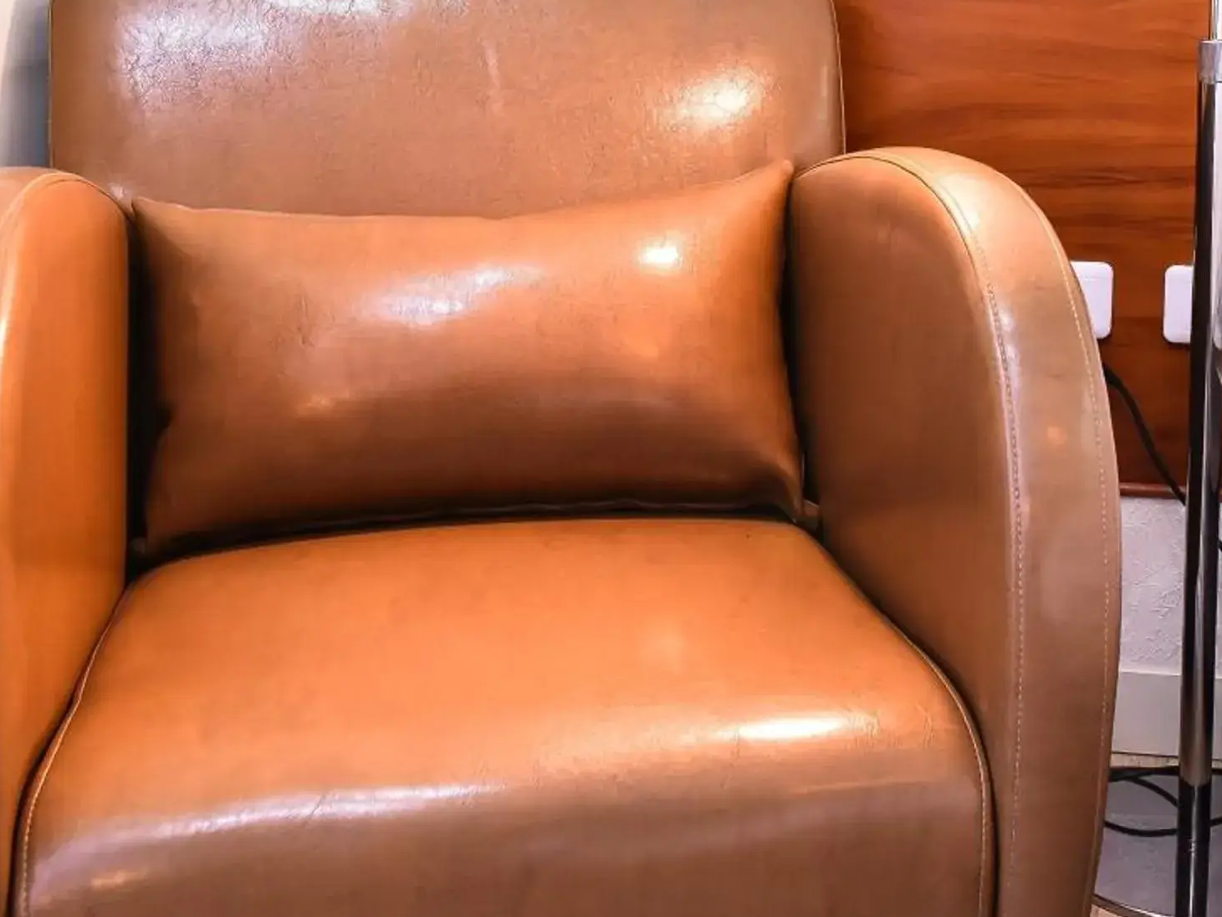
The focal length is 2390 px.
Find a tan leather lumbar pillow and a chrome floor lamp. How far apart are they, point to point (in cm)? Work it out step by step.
Tan leather lumbar pillow: at (467, 361), depth ≈ 172.8 cm
Chrome floor lamp: at (1184, 807), depth ≈ 189.4 cm
Difference across the image ≈ 65.7 cm
Depth difference = 189.4 - 172.8 = 16.6 cm
Total distance = sqrt(difference across the image^2 + depth difference^2) = sqrt(65.7^2 + 16.6^2) = 67.8 cm
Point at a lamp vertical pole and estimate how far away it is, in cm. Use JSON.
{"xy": [1197, 320], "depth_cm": 186.5}
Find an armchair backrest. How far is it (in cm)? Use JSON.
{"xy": [434, 80], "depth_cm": 191.0}
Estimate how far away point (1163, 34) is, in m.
2.177
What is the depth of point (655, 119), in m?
1.933
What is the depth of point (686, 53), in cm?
195.8
